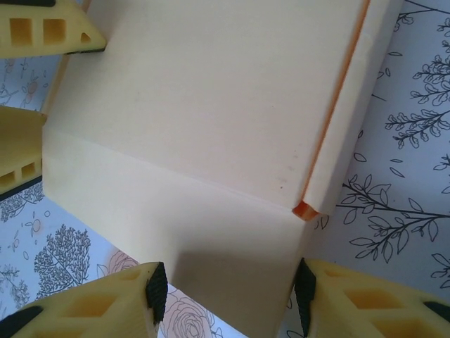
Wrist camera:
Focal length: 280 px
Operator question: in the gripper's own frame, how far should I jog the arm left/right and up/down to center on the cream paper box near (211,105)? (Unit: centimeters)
0.7 cm left, then 5.0 cm up
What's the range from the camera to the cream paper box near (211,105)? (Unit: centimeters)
about 10.2 cm
